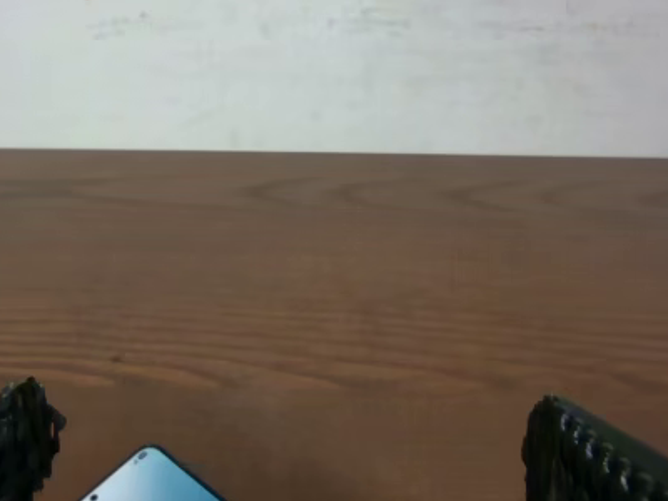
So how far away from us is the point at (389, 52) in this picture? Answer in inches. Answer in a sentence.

The camera is 22.3 inches from the point at (389, 52).

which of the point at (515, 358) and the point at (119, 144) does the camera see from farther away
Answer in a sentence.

My answer is the point at (119, 144).

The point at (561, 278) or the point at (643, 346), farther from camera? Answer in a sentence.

It's the point at (561, 278).

